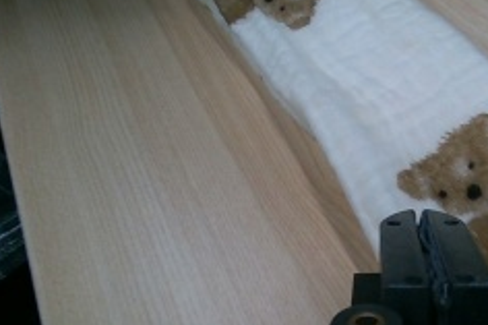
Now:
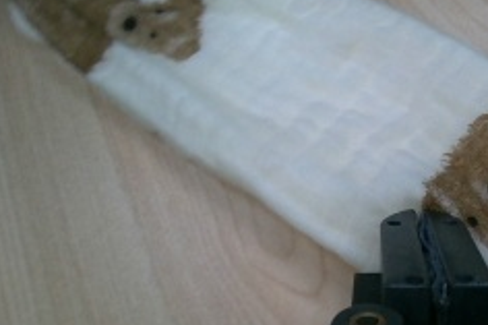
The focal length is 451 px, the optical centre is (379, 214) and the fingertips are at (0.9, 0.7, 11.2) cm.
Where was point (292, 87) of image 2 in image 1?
[360, 63]
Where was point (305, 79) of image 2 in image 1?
[371, 60]
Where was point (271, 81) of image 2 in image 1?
[348, 56]
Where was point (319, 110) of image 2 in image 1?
[371, 84]
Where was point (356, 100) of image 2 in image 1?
[399, 82]
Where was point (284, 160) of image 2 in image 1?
[334, 110]
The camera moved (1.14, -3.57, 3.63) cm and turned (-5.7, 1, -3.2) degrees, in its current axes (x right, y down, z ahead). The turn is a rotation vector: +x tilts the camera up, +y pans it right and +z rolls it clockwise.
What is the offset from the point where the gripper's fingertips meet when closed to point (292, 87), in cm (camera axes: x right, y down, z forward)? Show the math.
Same point in image 1: (360, 63)
Lens distortion: small
Without the rotation = (360, 63) rotated by (5.7, -1, 3.2) degrees = (361, 10)
Disparity in y = 10 - 87 = -77 px
Pixels from centre = 10 - 214 = -204 px
Depth = (focal length × move down - pixels from centre × move ahead) / disparity = (451 × (-3.57) - (-204) × 3.63) / (-77) = (-1610.07 - (-740.52)) / (-77) = -869.55 / (-77) = 11.3 cm
Right of the camera = (x - centre x) × depth / focal length = (292 - 379) × 11.3 / 451 = -2.2 cm
Down from the camera = (y - centre y) × depth / focal length = (87 - 214) × 11.3 / 451 = -3.2 cm
Offset = (right, down, depth) - fingertips = (-2.2, -3.2, 11.3) - (0.9, 0.7, 11.2) = (-3.1, -3.9, 0.1) cm
Between the fingers? no
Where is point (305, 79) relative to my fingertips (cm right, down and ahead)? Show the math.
Same point in image 1: (371, 60)
Lens distortion: small
Without the rotation = (371, 60) rotated by (5.7, -1, 3.2) degrees = (373, 7)
Disparity in y = 7 - 79 = -72 px
Pixels from centre = 7 - 214 = -207 px
Depth = (focal length × move down - pixels from centre × move ahead) / disparity = (451 × (-3.57) - (-207) × 3.63) / (-72) = (-1610.07 - (-751.41)) / (-72) = -858.66 / (-72) = 11.9 cm
Right of the camera = (x - centre x) × depth / focal length = (305 - 379) × 11.9 / 451 = -2.0 cm
Down from the camera = (y - centre y) × depth / focal length = (79 - 214) × 11.9 / 451 = -3.6 cm
Offset = (right, down, depth) - fingertips = (-2.0, -3.6, 11.9) - (0.9, 0.7, 11.2) = (-2.9, -4.3, 0.7) cm
Between the fingers? no
